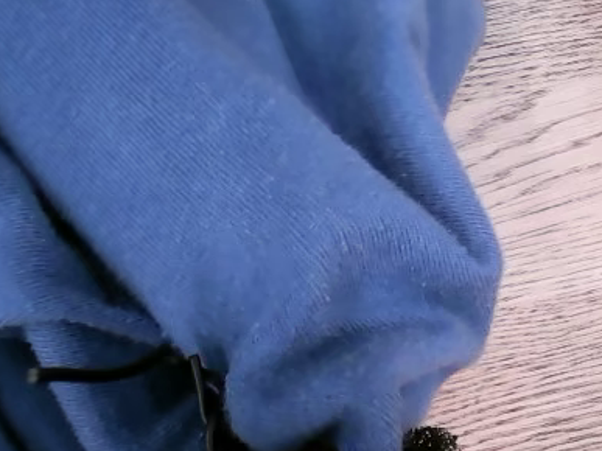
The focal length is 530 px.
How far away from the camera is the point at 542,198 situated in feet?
0.593

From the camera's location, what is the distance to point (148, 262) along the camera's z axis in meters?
0.106

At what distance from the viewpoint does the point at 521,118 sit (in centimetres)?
18.0

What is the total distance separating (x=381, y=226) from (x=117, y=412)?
0.230 ft

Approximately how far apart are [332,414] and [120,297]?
2.06 inches

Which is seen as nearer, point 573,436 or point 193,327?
point 193,327

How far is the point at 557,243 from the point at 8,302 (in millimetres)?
166

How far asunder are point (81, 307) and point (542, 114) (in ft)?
0.506

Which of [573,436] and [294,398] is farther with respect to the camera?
[573,436]

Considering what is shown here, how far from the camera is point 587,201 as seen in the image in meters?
0.180

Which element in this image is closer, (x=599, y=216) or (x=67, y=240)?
(x=67, y=240)

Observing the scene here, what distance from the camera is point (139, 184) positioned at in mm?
106

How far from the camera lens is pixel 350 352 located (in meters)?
0.096

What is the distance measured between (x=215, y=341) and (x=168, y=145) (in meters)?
0.039

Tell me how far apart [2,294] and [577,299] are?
17.5cm

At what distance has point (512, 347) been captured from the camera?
0.611 feet

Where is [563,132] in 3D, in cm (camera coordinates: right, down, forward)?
(8.9, -3.1, 17.9)

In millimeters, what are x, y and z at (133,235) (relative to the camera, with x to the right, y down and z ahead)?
(-33, 2, 107)

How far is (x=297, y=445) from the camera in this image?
0.309 feet

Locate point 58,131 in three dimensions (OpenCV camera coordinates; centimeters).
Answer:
(-4.9, -1.9, 11.1)

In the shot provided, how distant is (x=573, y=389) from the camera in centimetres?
18.5
